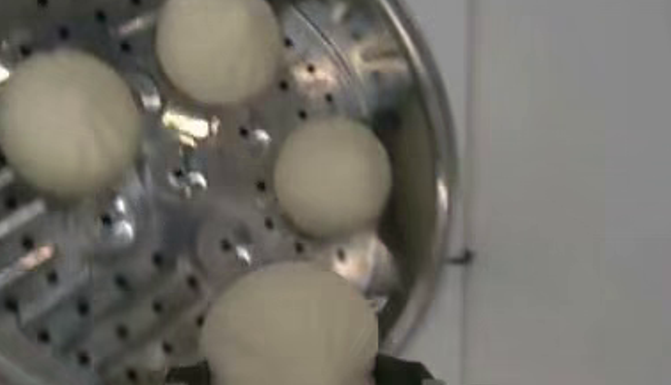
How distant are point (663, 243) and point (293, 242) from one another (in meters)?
0.275

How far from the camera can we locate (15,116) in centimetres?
28.0

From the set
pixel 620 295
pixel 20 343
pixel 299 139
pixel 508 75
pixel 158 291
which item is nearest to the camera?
pixel 20 343

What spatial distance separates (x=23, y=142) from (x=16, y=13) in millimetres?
85

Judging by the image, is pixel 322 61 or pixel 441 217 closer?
pixel 441 217

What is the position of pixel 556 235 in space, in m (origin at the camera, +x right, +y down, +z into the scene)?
(0.190, 0.038, 0.533)

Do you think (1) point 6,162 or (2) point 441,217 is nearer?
(1) point 6,162

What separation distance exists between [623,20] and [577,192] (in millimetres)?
146

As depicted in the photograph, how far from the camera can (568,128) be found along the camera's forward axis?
546 mm

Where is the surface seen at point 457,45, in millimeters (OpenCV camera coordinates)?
(125, -154, 651)

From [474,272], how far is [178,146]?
1.177ft

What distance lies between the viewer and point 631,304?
454 millimetres

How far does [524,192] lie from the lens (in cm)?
57.6

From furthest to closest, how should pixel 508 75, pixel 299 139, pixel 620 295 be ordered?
pixel 508 75 → pixel 620 295 → pixel 299 139

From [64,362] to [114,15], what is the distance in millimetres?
200

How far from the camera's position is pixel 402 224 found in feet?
1.190

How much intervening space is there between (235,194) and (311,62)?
0.335 feet

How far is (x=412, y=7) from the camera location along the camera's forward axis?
633 mm

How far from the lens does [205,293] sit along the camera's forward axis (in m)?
0.335

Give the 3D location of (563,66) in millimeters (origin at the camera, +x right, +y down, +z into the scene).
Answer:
(204, -113, 568)

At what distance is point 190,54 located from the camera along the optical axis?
324 mm

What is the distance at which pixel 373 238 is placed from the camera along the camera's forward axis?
370mm

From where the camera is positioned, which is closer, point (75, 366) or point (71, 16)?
point (75, 366)
